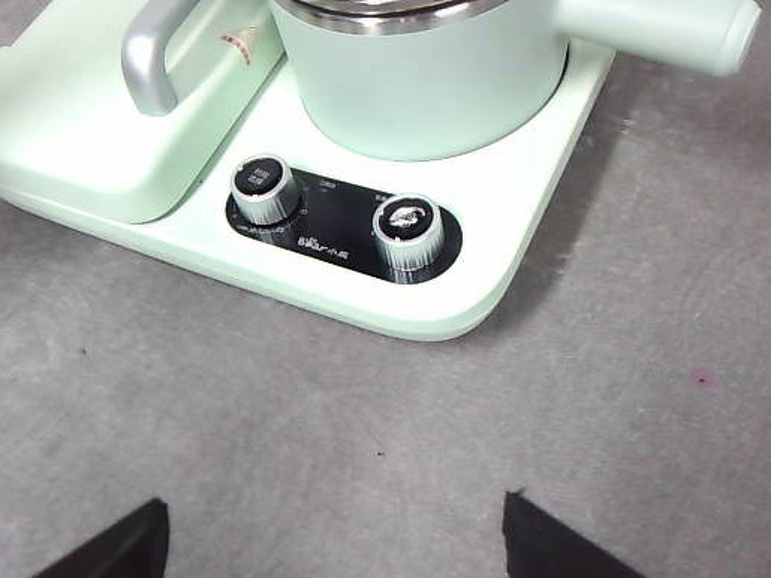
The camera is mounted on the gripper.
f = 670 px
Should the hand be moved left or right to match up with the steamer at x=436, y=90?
Right.
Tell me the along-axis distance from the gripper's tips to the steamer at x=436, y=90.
Roughly 245 mm.
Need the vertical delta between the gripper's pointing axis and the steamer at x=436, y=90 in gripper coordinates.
74 mm up.
